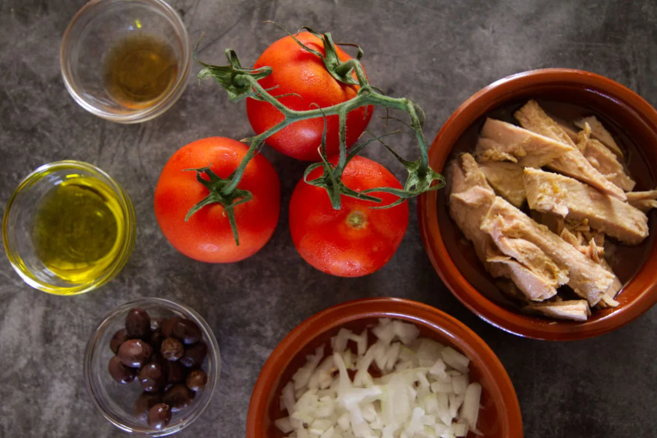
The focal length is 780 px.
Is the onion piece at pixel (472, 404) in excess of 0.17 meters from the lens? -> yes
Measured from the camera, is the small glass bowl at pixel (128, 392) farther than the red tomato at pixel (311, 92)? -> yes
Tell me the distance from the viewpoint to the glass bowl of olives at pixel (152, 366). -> 40.9 centimeters
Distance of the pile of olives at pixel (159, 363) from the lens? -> 41.6 centimeters
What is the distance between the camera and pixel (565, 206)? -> 39.6 centimeters
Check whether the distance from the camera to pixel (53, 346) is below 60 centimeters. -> yes
